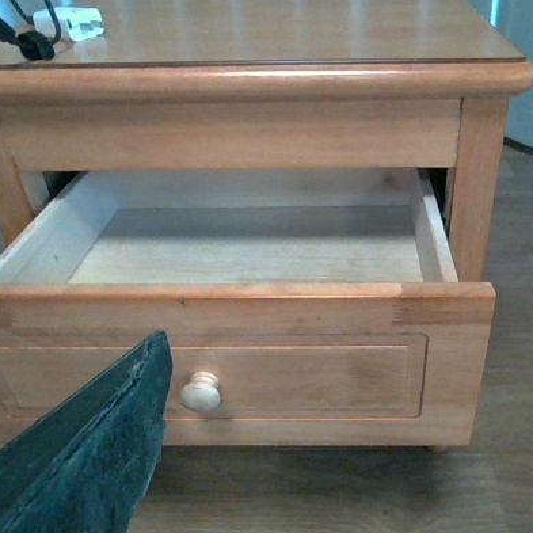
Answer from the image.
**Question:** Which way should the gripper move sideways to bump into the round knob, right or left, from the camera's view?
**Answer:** left

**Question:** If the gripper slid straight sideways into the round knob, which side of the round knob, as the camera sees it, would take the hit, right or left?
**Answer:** right

